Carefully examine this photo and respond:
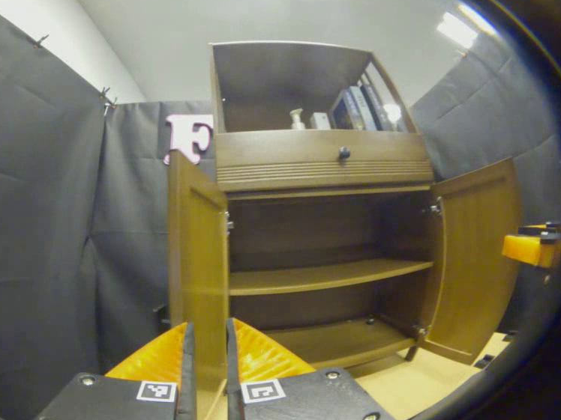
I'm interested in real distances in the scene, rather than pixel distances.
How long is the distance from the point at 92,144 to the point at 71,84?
424mm

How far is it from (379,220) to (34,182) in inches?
53.63

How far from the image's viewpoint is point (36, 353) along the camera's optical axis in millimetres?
327

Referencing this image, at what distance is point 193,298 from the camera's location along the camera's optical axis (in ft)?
0.84

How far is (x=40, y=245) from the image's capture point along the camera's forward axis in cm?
50.3

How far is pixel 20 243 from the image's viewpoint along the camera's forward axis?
418mm

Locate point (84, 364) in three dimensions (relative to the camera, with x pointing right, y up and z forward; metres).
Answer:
(-0.696, -0.746, 0.524)

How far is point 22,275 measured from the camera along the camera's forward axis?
39.5cm

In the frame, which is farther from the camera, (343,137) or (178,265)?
(343,137)

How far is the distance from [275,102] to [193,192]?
0.88 meters

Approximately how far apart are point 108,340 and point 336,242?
112.3cm

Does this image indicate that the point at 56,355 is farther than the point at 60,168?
No

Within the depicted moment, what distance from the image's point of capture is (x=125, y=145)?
1.02 m

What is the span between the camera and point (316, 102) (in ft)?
3.35

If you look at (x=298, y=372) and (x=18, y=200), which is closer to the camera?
(x=298, y=372)

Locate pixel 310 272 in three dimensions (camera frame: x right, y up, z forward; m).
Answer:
(0.098, -0.208, 0.690)

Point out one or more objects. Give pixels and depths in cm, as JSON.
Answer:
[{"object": "pump bottle", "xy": [297, 119], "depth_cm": 86.0}, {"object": "shoe cabinet", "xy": [326, 169], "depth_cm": 55.9}]

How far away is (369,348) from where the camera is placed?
0.61 metres
